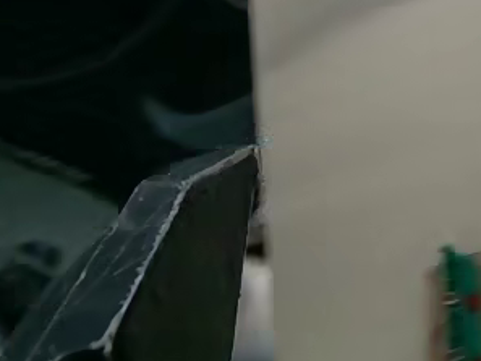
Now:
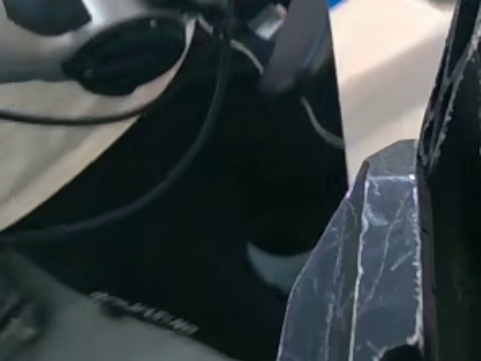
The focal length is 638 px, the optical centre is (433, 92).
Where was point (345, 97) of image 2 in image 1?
out of view
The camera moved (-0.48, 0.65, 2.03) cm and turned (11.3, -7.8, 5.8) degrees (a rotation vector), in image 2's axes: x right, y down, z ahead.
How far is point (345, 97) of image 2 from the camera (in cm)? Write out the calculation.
Same point in image 1: out of view, so can't triangulate
Depth: about 40.5 cm
